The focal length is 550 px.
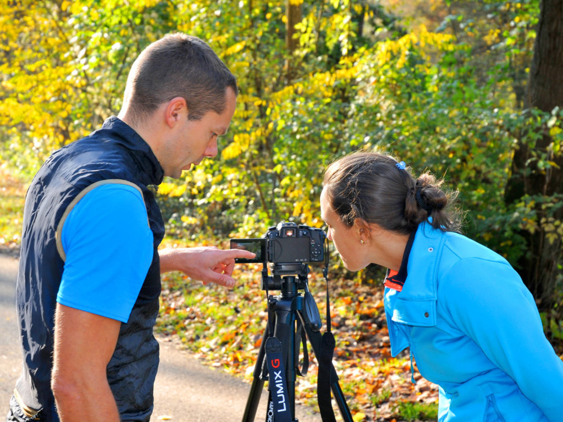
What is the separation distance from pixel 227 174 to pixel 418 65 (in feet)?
10.2

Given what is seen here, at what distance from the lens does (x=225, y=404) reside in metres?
4.43

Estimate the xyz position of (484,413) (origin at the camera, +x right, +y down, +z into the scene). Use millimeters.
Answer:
(685, 685, 1848)

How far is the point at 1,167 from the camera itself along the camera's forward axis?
66.9ft

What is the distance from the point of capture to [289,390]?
2.88m

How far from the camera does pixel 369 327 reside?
6.05 metres

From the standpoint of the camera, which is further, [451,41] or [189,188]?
[189,188]

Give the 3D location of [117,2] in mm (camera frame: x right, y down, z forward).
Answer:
(-2310, -2937, 7691)

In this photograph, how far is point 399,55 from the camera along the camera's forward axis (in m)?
6.80

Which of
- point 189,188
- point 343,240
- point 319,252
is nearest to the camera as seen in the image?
point 343,240

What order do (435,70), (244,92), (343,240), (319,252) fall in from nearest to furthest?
(343,240) < (319,252) < (435,70) < (244,92)

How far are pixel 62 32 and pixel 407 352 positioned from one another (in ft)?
28.0

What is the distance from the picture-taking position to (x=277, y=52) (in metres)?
8.70

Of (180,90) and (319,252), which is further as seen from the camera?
(319,252)

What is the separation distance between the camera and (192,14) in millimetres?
8047

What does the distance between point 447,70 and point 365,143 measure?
1698 millimetres

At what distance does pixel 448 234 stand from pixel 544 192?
4347 millimetres

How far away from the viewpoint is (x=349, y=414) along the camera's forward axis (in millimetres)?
2824

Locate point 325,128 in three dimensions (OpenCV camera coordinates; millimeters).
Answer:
(556, -1032, 6863)

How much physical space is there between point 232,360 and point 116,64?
6090 millimetres

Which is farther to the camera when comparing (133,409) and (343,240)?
(343,240)

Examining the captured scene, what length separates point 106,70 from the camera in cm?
960

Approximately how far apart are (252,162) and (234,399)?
449 centimetres
